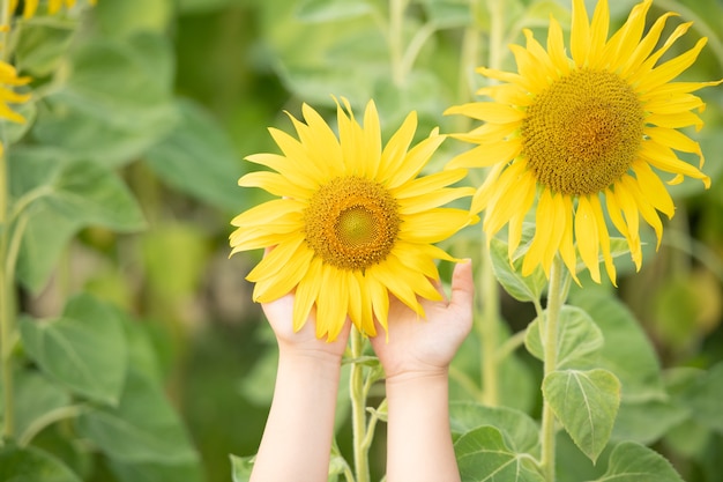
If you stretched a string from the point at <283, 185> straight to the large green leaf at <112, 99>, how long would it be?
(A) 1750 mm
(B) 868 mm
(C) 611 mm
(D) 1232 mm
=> (C) 611 mm
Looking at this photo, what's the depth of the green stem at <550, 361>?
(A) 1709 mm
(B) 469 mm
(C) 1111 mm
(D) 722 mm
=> (C) 1111 mm
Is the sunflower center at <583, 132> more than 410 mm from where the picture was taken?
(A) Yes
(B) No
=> (A) Yes
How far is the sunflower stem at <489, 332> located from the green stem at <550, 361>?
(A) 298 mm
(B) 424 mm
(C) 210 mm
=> (A) 298 mm
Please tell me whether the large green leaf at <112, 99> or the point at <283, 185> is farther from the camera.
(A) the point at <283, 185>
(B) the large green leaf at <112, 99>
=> (B) the large green leaf at <112, 99>
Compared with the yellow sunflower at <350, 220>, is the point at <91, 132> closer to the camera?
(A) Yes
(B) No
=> (B) No
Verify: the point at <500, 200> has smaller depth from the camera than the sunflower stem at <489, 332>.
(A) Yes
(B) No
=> (A) Yes
